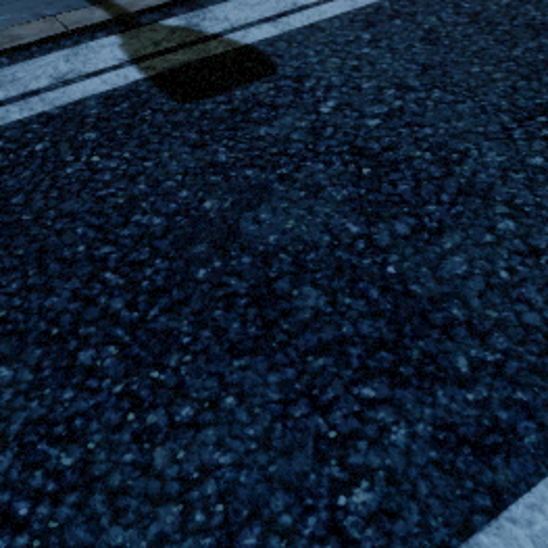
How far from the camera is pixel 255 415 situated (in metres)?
1.87

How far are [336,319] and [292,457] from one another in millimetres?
505

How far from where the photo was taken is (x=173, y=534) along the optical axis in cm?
164

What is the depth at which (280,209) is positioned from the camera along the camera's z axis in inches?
101

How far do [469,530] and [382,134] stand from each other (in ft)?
5.93

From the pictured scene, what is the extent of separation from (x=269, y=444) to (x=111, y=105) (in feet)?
7.00

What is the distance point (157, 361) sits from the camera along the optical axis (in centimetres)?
207

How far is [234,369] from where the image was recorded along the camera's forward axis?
6.56 feet

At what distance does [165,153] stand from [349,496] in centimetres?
181

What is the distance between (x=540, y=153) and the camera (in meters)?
2.64

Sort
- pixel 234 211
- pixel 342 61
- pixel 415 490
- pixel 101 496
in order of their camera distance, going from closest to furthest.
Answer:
pixel 415 490 → pixel 101 496 → pixel 234 211 → pixel 342 61

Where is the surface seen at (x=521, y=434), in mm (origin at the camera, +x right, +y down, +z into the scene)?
(664, 426, 1706)

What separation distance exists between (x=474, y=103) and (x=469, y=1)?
1.23 m

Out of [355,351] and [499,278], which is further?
[499,278]

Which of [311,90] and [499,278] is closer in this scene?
[499,278]

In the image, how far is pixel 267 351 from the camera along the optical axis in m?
2.04

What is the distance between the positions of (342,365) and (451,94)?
5.56ft

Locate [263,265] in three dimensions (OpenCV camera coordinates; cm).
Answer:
(-2, -3, 233)

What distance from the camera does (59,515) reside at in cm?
173

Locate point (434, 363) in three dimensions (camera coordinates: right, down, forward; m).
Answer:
(0.48, 0.26, 1.92)

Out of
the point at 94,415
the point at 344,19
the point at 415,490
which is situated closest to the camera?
the point at 415,490

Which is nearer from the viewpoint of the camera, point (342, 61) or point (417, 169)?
point (417, 169)

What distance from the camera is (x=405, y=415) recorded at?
1800 millimetres
